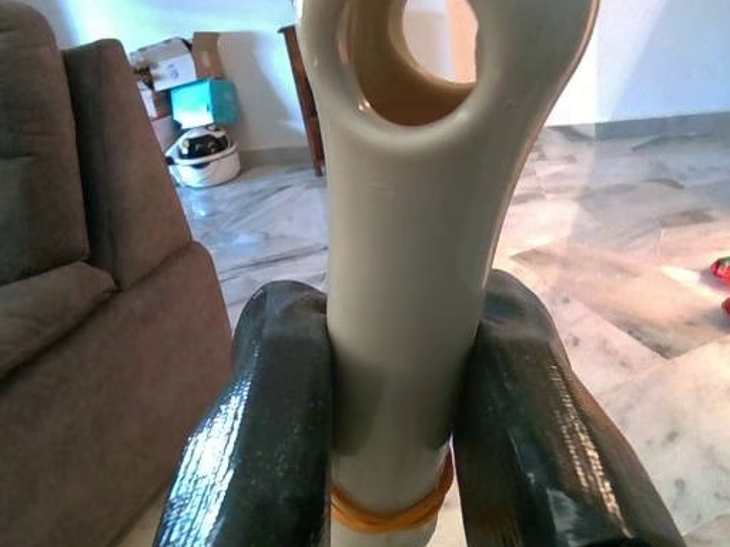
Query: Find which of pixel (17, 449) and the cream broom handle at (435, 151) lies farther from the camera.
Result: pixel (17, 449)
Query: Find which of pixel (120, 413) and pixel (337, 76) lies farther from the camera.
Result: pixel (120, 413)
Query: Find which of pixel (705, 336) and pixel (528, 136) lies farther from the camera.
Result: pixel (705, 336)
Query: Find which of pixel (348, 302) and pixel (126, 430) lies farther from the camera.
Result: pixel (126, 430)
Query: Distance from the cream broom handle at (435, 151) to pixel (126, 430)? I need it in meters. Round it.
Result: 0.99 m
